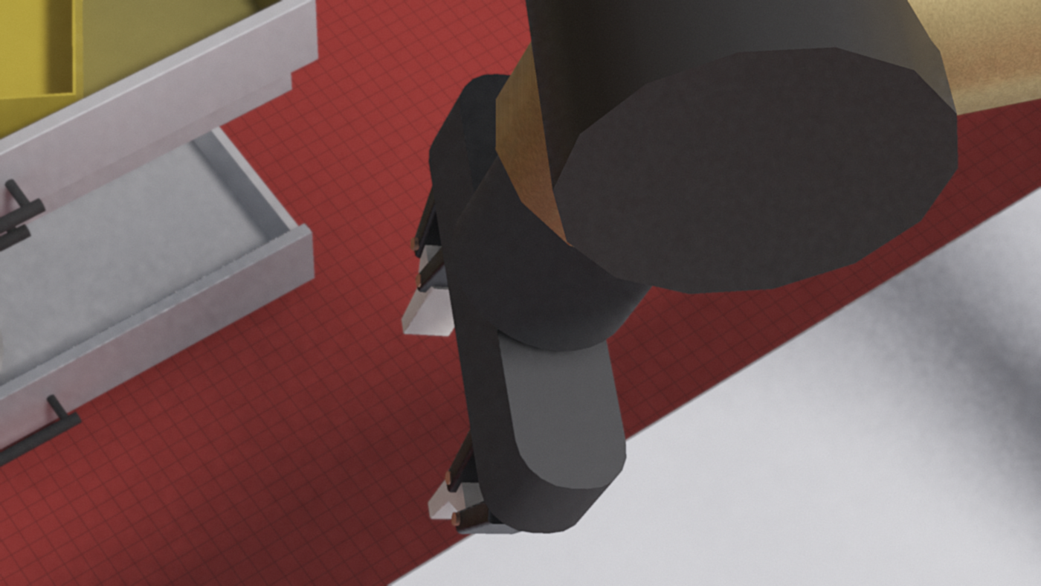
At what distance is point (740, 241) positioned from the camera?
62.2cm

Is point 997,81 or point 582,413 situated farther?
point 582,413

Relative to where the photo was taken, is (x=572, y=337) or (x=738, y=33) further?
(x=572, y=337)

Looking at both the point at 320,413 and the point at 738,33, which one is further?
the point at 320,413

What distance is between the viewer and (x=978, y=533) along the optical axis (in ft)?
3.920

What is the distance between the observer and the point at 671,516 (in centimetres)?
119.2

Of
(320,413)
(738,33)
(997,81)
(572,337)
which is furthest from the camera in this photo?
(320,413)

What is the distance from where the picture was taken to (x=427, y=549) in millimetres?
1955

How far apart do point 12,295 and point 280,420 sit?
0.271m

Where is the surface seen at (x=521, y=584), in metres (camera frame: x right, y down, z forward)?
(0.001, 0.146, 1.167)

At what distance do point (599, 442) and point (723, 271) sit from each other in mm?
100

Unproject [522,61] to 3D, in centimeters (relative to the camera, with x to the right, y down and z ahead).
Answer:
(0.1, -6.6, 66.1)

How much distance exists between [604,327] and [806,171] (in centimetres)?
13.4

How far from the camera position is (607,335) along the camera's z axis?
2.383ft

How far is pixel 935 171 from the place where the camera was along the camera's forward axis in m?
0.605

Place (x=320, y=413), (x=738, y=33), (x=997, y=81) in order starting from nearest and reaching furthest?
(x=738, y=33) < (x=997, y=81) < (x=320, y=413)

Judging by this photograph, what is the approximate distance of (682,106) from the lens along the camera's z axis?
0.571 meters

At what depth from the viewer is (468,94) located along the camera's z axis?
767 mm

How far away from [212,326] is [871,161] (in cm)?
149.4

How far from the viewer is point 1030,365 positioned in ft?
4.113

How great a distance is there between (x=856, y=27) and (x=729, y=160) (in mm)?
49

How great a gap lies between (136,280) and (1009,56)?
5.099 ft

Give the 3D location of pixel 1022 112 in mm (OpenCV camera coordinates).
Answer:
(486, -175, 2246)
